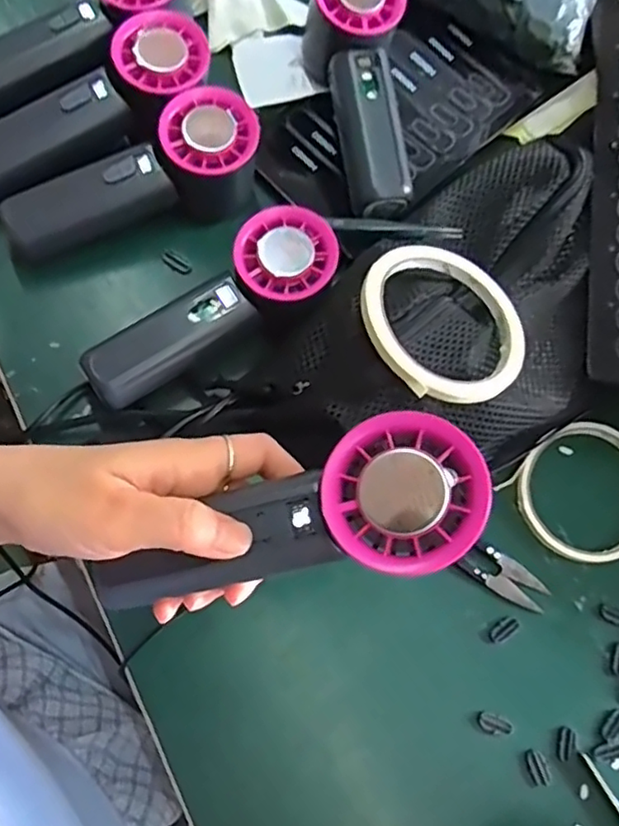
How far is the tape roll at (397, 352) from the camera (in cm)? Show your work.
Opposite edges: (362, 324), (521, 324)
Real size ≈ 8.5 cm
Size in the image = 521 - 362 = 159 px
Focal length ≈ 640 px
Depth = focal length × real size / size in the image = 640 × 8.5 / 159 = 34.2 cm
